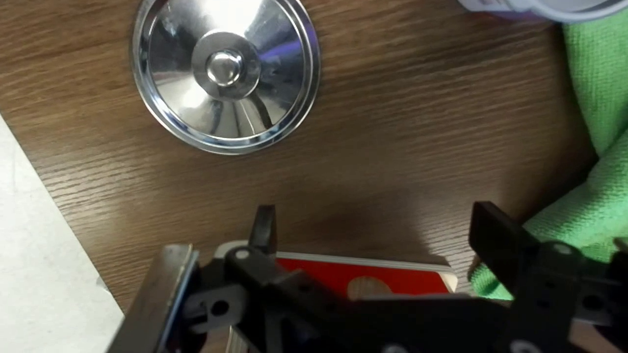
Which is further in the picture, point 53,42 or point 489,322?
point 53,42

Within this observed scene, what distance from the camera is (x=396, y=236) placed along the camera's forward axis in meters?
0.244

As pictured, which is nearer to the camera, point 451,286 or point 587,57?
point 587,57

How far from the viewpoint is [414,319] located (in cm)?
8.5

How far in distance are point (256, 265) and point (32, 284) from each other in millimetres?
1433

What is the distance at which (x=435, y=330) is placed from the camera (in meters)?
0.082

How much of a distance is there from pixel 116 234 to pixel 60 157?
0.195 ft

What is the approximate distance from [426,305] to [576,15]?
0.119 m

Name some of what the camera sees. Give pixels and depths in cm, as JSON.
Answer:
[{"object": "round wooden knob", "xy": [368, 287], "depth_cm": 22.7}]

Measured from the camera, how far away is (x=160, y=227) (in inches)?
9.46

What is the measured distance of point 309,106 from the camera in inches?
8.09

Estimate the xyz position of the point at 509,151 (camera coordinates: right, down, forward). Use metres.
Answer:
(0.118, -0.016, 0.219)

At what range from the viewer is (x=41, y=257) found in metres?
1.131

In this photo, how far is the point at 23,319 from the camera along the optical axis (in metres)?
1.231

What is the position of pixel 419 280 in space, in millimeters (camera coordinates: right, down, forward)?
(69, 68, 239)

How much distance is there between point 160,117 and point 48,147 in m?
0.074

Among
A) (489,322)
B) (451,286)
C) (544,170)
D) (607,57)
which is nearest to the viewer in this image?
(489,322)

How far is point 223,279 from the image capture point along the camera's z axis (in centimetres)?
11.0
